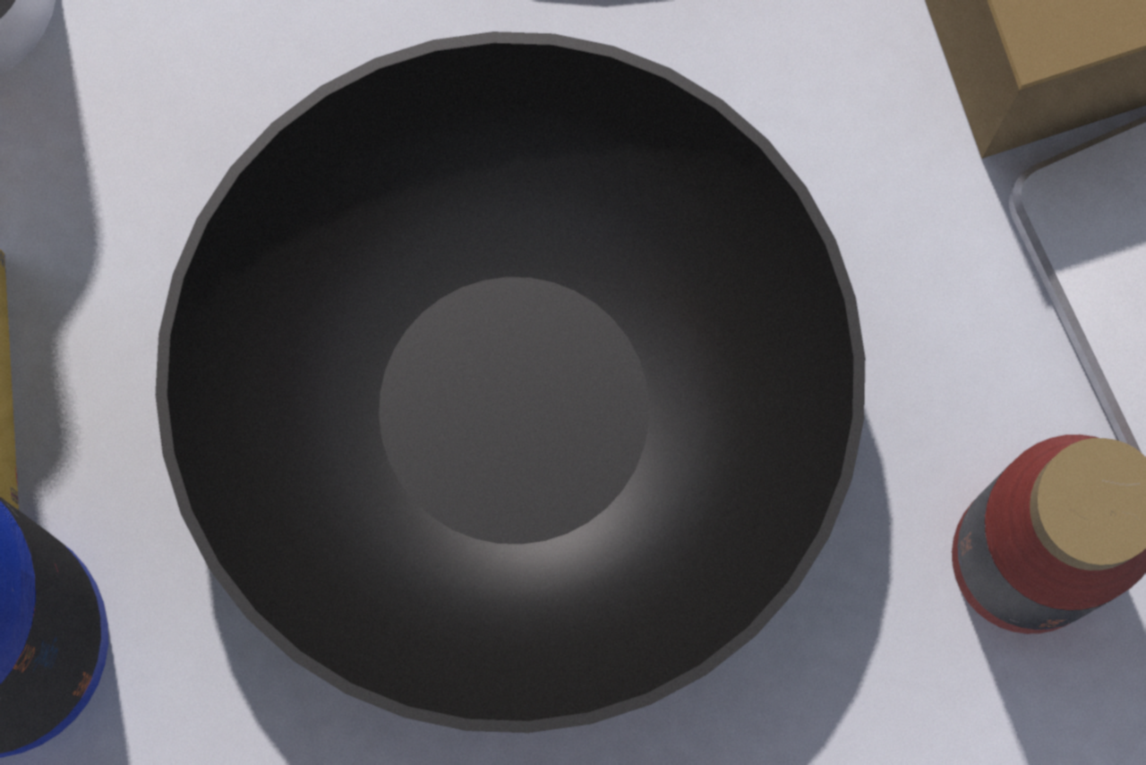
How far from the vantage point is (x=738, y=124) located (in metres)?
0.843

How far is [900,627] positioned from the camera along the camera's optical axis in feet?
2.897

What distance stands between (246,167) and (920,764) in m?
0.240

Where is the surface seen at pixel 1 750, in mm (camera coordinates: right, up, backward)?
(-149, -96, -852)

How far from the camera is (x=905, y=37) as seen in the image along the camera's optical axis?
90.9cm

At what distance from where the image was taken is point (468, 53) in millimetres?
849

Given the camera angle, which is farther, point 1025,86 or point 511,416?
point 511,416

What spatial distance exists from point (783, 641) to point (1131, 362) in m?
0.120

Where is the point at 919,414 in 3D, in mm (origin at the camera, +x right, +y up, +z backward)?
(95, -9, -892)

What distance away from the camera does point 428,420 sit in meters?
0.888

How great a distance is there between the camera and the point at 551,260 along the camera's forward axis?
0.893 m

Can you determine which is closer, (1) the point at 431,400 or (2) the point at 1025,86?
(2) the point at 1025,86

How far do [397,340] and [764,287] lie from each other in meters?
0.102

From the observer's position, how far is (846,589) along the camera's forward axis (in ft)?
2.902

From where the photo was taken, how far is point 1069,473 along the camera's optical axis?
76.8cm

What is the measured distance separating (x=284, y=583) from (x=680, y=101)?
162 mm

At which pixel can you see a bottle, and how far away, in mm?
(1055, 534), 766 mm
